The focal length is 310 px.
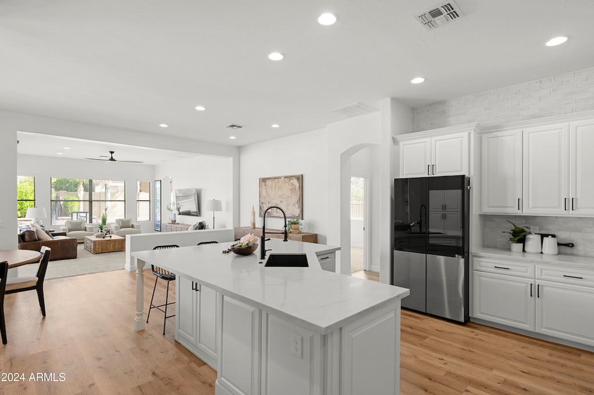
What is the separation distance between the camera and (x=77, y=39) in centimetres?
266

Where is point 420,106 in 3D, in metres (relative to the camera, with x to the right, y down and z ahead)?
(1.81, -1.34, 4.55)

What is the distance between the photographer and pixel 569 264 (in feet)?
9.98

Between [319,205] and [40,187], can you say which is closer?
[319,205]

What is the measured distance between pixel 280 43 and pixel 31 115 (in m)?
4.71

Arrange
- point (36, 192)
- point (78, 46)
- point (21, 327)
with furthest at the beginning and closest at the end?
point (36, 192) > point (21, 327) > point (78, 46)

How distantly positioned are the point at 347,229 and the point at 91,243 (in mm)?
6955

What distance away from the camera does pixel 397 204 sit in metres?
4.09

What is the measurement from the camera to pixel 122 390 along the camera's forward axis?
232cm

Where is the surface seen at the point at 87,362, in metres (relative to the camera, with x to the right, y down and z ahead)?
(-1.82, 1.44, 2.71)

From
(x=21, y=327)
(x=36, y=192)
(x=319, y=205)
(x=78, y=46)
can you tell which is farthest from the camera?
(x=36, y=192)

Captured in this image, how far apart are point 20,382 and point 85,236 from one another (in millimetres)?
8576

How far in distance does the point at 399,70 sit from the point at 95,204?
11264 millimetres

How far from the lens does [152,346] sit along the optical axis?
9.84ft

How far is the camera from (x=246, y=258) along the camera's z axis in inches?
117

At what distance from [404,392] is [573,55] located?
11.2 ft

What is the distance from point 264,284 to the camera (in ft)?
6.74

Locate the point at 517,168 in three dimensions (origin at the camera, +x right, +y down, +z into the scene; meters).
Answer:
(2.50, -0.33, 3.54)

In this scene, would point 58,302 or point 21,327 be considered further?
point 58,302

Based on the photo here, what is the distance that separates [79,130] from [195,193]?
4.30m

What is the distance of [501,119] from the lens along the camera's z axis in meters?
3.83

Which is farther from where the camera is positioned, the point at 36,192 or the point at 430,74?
the point at 36,192

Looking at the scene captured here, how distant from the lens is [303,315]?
1508 mm
